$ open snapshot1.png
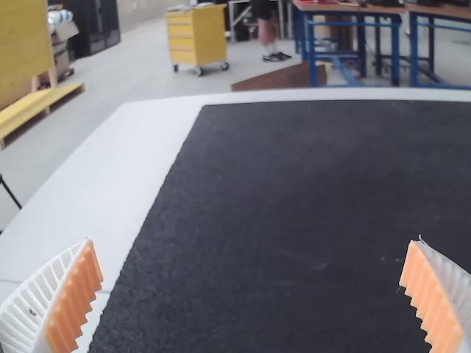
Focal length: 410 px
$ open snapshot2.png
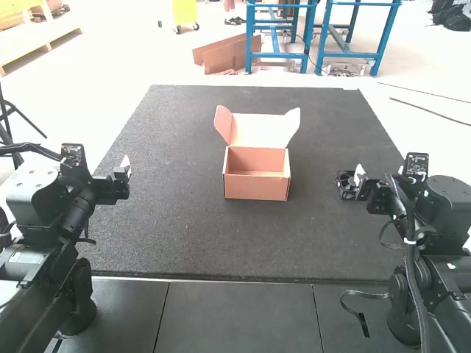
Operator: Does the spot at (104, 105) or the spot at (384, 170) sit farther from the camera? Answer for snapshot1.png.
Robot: the spot at (104, 105)
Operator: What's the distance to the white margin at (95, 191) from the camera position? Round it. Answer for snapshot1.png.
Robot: 62 cm
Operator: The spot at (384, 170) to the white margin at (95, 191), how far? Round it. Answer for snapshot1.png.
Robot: 46 cm
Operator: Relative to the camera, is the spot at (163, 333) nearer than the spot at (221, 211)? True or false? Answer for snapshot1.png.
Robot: true
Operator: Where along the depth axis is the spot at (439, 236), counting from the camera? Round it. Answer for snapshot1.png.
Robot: 44 cm
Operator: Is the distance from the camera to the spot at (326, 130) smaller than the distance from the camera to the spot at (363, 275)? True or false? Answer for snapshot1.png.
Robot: false
